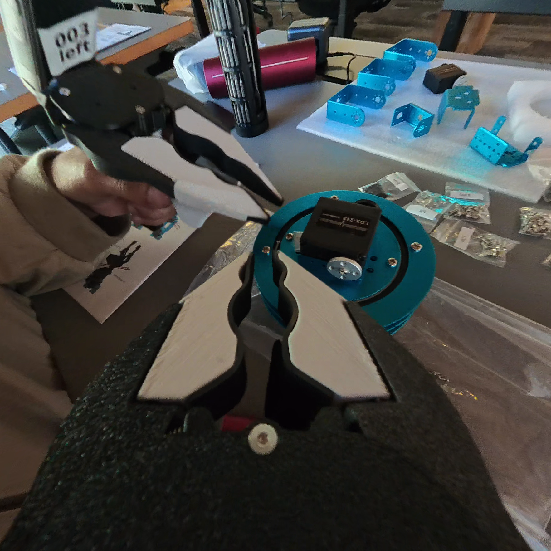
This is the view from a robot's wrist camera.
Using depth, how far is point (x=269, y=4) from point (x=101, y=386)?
Around 457.7cm.
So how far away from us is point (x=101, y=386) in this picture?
Around 6.4cm.
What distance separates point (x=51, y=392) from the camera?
Around 20.6cm.
